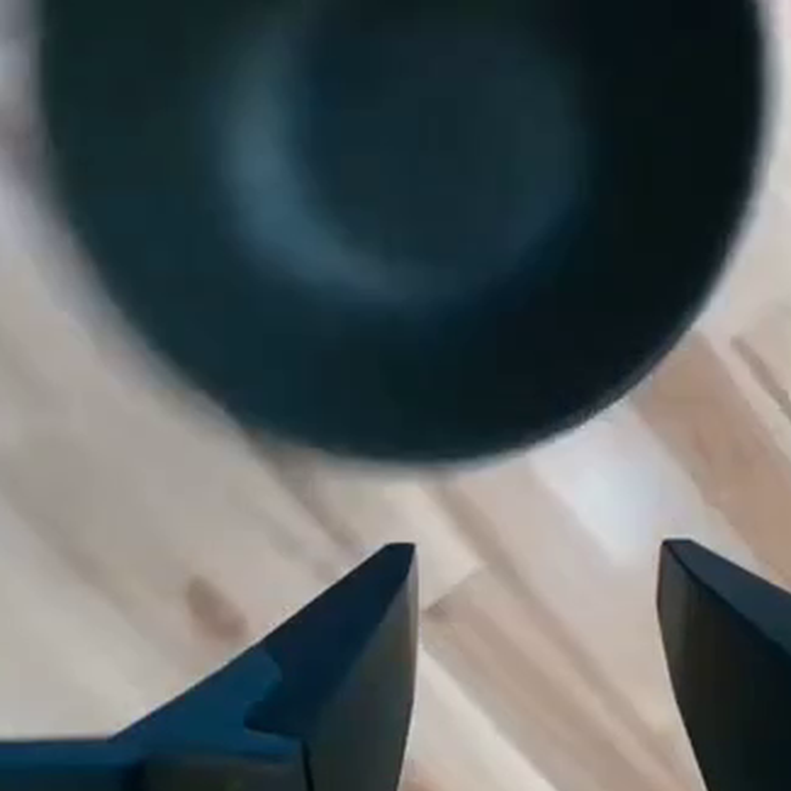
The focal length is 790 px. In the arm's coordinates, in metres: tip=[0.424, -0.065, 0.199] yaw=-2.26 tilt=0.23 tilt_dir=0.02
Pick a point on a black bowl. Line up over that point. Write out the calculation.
Black bowl: at (405, 193)
Going straight down, the gripper lands at: (572, 420)
Offset right in the image ≈ -0.065 m
Offset up in the image ≈ 0.073 m
Image right, in the arm's axes = (cos(yaw), sin(yaw)) = (cos(-2.26), sin(-2.26)) = (-0.636, -0.772)
Image up, in the arm's axes = (-sin(yaw), cos(yaw)) = (0.772, -0.636)
Move = offset right · image right + offset up · image up = -0.065 · (-0.636, -0.772) + 0.073 · (0.772, -0.636) = (0.098, 0.004) m
Target = tip + move = (0.424, -0.065) + (0.098, 0.004) = (0.522, -0.061) m
Distance to move = √(0.098² + 0.004²) = 0.098 m
Lined up already (within 0.02 m)? 0.098 ≥ 0.02, so no
